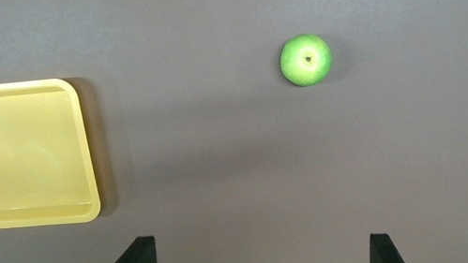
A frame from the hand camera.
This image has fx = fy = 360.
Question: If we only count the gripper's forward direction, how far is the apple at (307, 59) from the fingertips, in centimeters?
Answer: 38.8

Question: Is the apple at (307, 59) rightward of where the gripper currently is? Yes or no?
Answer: Yes.

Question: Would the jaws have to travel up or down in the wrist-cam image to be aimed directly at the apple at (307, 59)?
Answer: up

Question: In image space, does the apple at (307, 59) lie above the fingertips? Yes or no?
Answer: Yes.

